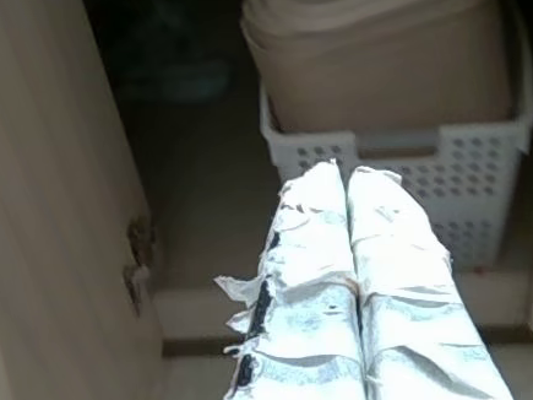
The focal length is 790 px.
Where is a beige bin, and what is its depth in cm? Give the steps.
Location: (371, 3)
Edge pixels: (243, 22), (501, 14)
Size in pixels = √((501 - 243)² + (22 - 14)²) = 258 px
True size ≈ 23.6 cm
Distance = focal length × true size / size in pixels = 790 × 23.6 / 258 = 72.3 cm
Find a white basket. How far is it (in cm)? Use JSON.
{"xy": [453, 162], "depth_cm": 75.5}
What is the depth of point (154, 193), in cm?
103.0
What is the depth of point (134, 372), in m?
0.789
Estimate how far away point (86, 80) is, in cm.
69.3
